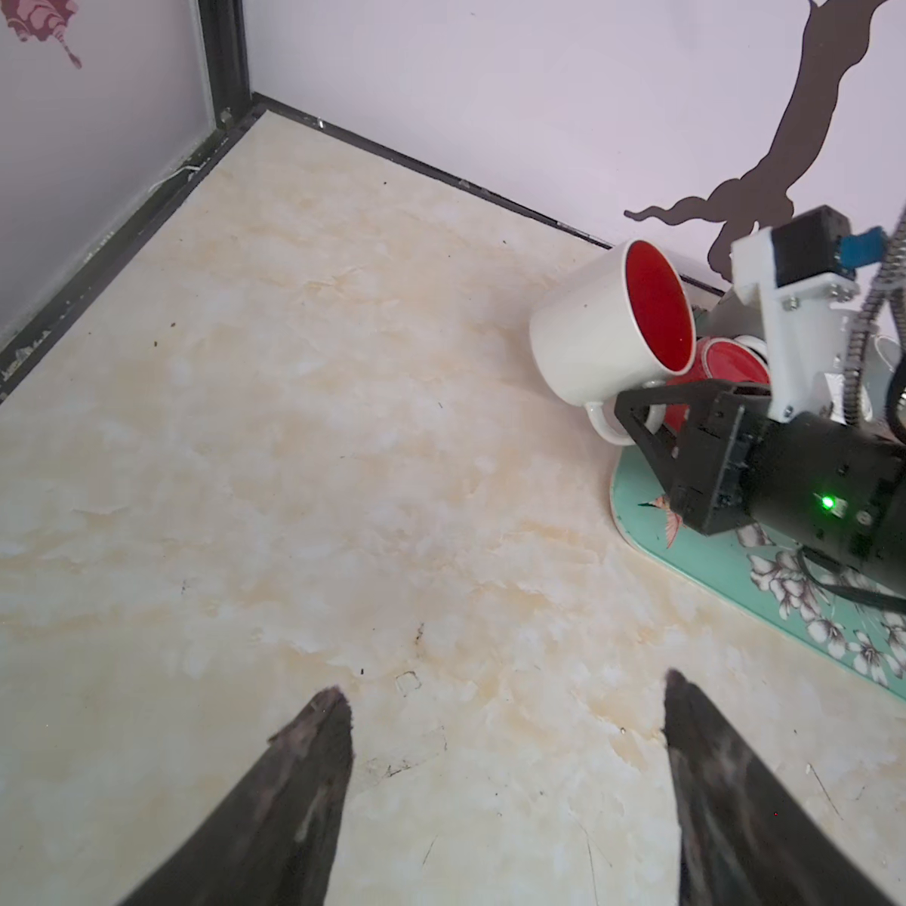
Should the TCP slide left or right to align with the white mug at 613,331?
Aligning the TCP with the white mug at 613,331 requires a shift to the right.
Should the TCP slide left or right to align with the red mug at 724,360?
Aligning the TCP with the red mug at 724,360 requires a shift to the right.
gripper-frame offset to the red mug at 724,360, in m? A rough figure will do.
Measured from the fingertips in the gripper frame, the red mug at 724,360 lies 0.18 m to the right, 0.04 m down and 0.32 m forward.
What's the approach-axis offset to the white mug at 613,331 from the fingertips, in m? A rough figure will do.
The axial distance from the jaws to the white mug at 613,331 is 0.24 m.
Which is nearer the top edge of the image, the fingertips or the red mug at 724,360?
The red mug at 724,360 is closer to the top edge than the fingertips.
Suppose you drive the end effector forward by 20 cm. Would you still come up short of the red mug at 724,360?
Yes.
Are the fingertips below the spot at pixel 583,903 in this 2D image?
No.
